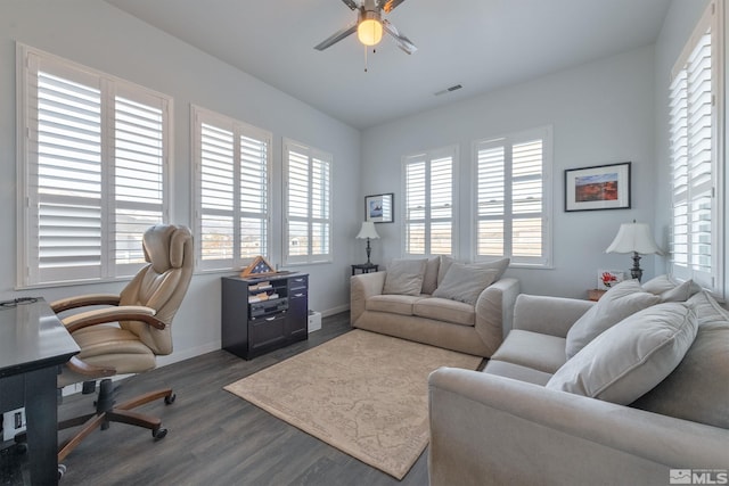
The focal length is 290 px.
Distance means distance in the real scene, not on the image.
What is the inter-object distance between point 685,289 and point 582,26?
2.48 meters

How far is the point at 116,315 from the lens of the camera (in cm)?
156

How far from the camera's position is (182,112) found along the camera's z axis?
279 centimetres

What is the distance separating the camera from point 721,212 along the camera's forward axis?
1485 mm

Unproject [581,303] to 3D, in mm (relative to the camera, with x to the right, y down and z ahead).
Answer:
(1559, 434, 2072)

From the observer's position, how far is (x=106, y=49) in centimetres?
234

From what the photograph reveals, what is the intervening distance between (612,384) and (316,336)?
9.82 ft

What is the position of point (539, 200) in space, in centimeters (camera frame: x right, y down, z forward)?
(207, -50, 342)

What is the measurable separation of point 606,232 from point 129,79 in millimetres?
4787

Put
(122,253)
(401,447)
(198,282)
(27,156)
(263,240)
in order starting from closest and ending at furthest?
(401,447), (27,156), (122,253), (198,282), (263,240)

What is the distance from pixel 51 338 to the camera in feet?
3.57

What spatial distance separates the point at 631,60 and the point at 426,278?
310 centimetres

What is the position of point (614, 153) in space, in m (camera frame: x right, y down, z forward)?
(2.62, -0.94, 3.02)

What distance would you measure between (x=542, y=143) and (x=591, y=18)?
47.4 inches

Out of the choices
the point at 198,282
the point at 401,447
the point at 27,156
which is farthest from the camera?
the point at 198,282

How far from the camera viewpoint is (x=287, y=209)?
3.76 meters

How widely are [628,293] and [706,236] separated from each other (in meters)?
0.60

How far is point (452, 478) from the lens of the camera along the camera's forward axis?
997 mm

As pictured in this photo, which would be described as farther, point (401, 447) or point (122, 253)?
point (122, 253)

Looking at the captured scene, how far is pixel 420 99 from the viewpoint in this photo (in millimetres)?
3900

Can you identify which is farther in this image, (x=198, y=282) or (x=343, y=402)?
(x=198, y=282)

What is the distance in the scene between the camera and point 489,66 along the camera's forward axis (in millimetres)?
3156

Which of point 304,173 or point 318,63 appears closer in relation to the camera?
point 318,63
